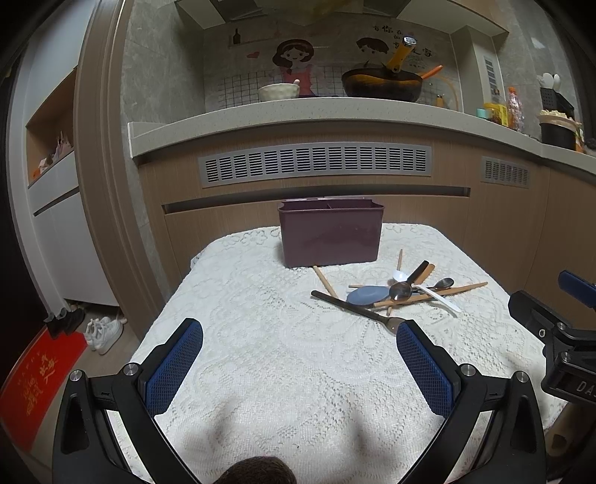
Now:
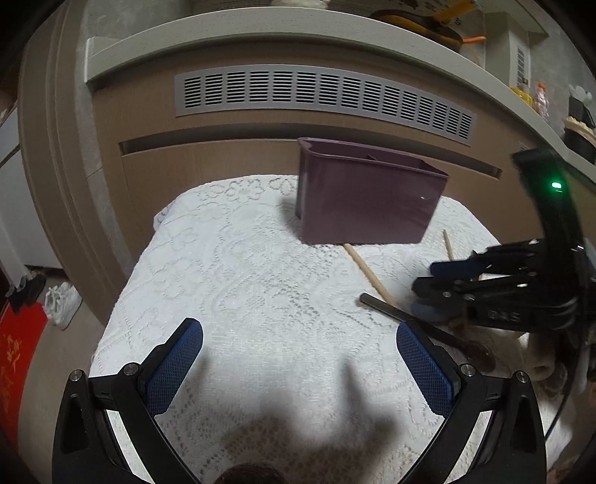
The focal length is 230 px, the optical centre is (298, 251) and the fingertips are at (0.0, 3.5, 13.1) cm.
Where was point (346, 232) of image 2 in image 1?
[315, 259]
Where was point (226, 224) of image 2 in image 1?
[239, 260]
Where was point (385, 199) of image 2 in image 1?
[335, 233]
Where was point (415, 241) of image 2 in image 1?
[370, 259]
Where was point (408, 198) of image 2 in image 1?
[352, 229]
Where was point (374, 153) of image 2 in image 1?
[331, 202]
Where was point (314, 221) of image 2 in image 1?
[289, 253]
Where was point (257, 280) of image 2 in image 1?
[253, 288]
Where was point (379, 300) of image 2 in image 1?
[326, 294]
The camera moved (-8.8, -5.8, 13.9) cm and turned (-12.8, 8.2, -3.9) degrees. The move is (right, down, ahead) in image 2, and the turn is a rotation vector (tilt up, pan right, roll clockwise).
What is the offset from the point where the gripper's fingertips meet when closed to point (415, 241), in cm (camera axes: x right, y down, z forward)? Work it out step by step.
In image 1: (370, 259)
Lens distortion: too large to triangulate
Estimated depth ~ 29.0 cm
Right of the camera ~ 16.2 cm
Down from the camera ~ -1.5 cm
Offset = (right, down, depth) - fingertips = (16.2, -1.5, 29.0) - (0.0, 3.5, 13.1) = (16.2, -5.0, 15.9) cm
Between the fingers? no
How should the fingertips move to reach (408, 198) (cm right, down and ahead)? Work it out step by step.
In image 1: (352, 229)
Lens distortion: too large to triangulate
Estimated depth ~ 24.4 cm
Right of the camera ~ 13.0 cm
Down from the camera ~ -6.3 cm
Offset = (right, down, depth) - fingertips = (13.0, -6.3, 24.4) - (0.0, 3.5, 13.1) = (13.0, -9.8, 11.3) cm
Between the fingers? no
